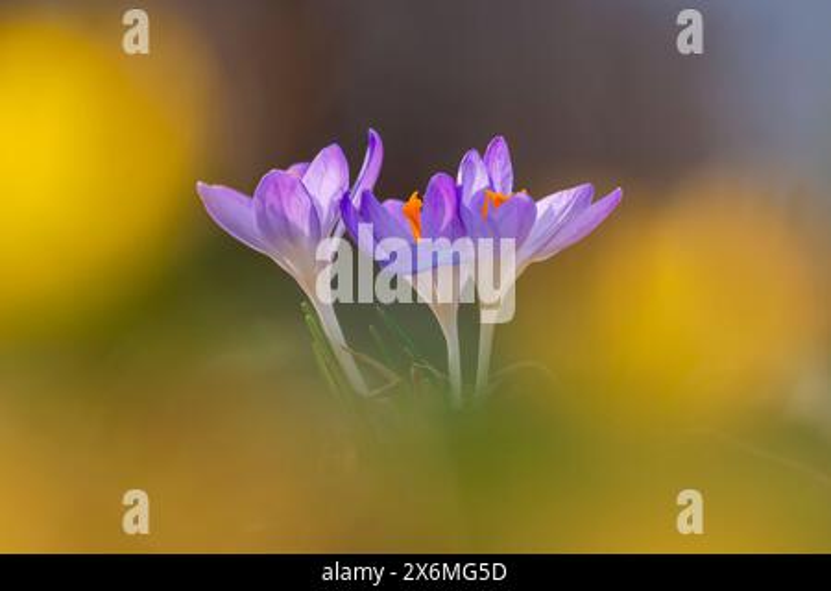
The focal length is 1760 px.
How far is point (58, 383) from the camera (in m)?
0.541
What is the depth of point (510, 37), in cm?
63.2
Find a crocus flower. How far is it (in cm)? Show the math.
Pixel: (298, 222)
Endpoints: (287, 168), (355, 388)
Span in the image = √((355 - 287)² + (388 - 168)²) = 230 px
True span ≈ 5.7 cm
Depth = focal length · true span / span in the image = 1760 · 5.7 / 230 = 43.6 cm
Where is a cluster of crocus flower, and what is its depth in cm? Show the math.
Pixel: (405, 220)
Endpoints: (209, 213), (590, 231)
Span in the image = √((590 - 209)² + (231 - 213)²) = 381 px
True span ≈ 9.2 cm
Depth = focal length · true span / span in the image = 1760 · 9.2 / 381 = 42.5 cm
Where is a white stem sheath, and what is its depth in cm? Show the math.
Pixel: (451, 346)
Endpoints: (445, 303), (458, 407)
Span in the image = √((458 - 445)² + (407 - 303)²) = 105 px
True span ≈ 2.6 cm
Depth = focal length · true span / span in the image = 1760 · 2.6 / 105 = 43.6 cm
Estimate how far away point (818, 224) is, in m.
0.573
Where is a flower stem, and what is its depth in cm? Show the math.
Pixel: (338, 344)
Endpoints: (313, 296), (362, 394)
Span in the image = √((362 - 313)² + (394 - 296)²) = 110 px
True span ≈ 2.7 cm
Depth = focal length · true span / span in the image = 1760 · 2.7 / 110 = 43.2 cm
